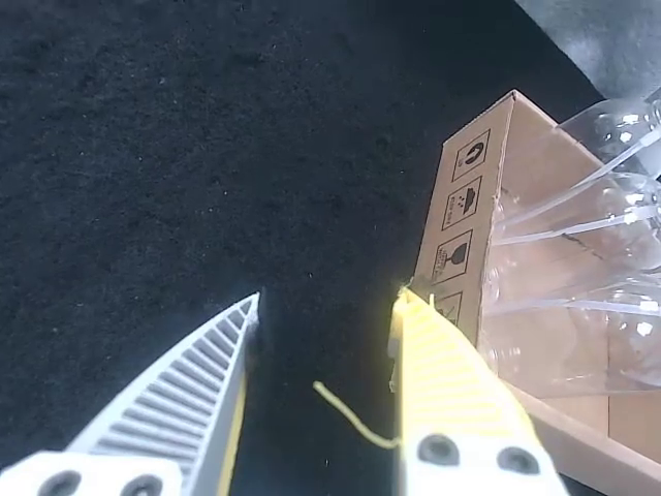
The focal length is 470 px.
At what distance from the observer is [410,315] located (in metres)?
0.132

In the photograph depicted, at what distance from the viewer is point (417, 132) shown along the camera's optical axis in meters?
0.268

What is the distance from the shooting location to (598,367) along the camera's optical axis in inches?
10.69

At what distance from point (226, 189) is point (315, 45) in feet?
0.344

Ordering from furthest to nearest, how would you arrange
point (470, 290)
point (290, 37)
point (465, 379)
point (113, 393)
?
point (290, 37)
point (470, 290)
point (113, 393)
point (465, 379)

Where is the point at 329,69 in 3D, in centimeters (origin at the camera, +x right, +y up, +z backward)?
(0.6, 9.3, -25.0)

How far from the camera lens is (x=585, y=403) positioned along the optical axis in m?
0.257

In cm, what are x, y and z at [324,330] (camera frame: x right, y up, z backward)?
(0.2, -3.6, -19.8)

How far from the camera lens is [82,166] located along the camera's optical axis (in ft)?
0.567

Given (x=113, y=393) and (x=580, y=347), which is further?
(x=580, y=347)

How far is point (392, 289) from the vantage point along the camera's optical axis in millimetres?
222

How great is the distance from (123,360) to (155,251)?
40 mm

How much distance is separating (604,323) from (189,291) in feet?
0.823

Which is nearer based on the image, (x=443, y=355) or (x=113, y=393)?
(x=443, y=355)

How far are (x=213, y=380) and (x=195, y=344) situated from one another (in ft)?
0.045

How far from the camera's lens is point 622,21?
1.174ft

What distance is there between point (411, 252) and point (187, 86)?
5.13 inches

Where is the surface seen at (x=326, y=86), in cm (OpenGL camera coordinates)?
(0.4, 8.2, -24.5)

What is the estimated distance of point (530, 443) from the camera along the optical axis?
82 millimetres

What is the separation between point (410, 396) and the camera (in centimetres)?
9.9

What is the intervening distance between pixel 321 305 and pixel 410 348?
8.8cm

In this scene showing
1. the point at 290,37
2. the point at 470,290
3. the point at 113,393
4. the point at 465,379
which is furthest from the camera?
the point at 290,37

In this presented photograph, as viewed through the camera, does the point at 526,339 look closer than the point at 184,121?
No
